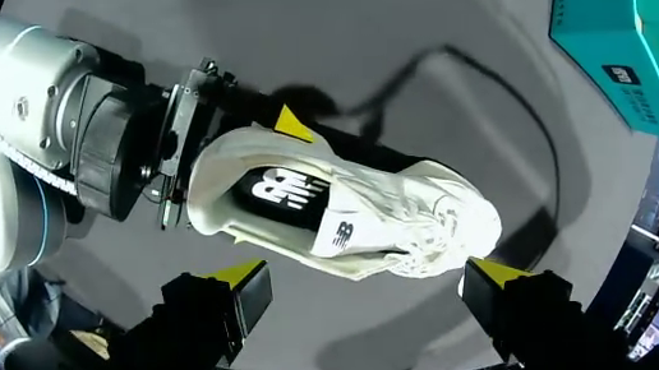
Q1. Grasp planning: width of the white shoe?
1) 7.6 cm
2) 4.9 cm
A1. 1

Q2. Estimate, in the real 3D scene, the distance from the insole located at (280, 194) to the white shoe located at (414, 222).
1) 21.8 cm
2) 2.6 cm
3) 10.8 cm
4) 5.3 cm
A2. 3

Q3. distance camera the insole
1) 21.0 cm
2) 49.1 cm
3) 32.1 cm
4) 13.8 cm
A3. 1

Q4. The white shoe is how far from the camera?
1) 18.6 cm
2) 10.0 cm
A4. 1

